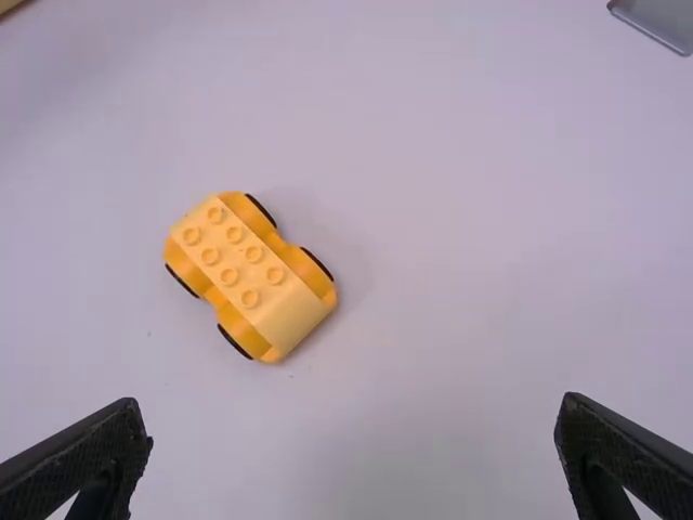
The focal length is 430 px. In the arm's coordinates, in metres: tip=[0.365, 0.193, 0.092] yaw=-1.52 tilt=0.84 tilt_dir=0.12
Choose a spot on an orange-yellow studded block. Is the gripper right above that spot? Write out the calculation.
Orange-yellow studded block: at (271, 291)
Where the gripper would land: (372, 429)
Offset right in the picture ≈ -0.044 m
Offset up in the picture ≈ 0.060 m
Picture right, in the arm's axes = (cos(yaw), sin(yaw)) = (cos(-1.52), sin(-1.52)) = (0.051, -0.999)
Picture up, in the arm's axes = (-sin(yaw), cos(yaw)) = (0.999, 0.051)
Move = offset right × picture right + offset up × picture up = -0.044 × (0.051, -0.999) + 0.060 × (0.999, 0.051) = (0.058, 0.047) m
Target = tip + move = (0.365, 0.193) + (0.058, 0.047) = (0.423, 0.240) m
Distance to move = √(0.058² + 0.047²) = 0.075 m
Lined up (within 0.02 m)? 0.075 ≥ 0.02, so no
